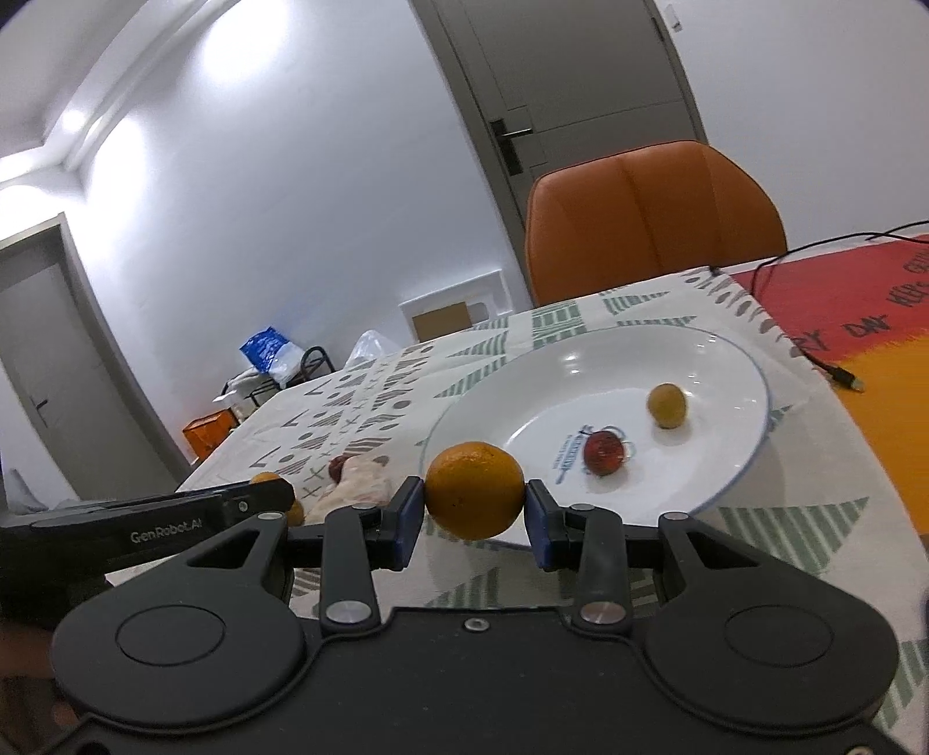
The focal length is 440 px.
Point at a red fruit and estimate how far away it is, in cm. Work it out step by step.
Location: (604, 455)
Edge pixels: (583, 460), (622, 445)
Size in pixels = √((622 − 583)² + (460 − 445)²) = 42 px
Real size ≈ 2.4 cm
Distance = focal length × real size / size in pixels = 440 × 2.4 / 42 = 25.1 cm
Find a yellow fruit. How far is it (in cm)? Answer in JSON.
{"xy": [475, 483], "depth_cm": 13.1}
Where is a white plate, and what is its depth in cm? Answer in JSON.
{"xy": [537, 407], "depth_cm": 31.9}
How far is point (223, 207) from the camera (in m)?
1.747
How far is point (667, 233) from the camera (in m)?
0.705
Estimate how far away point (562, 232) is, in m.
0.695
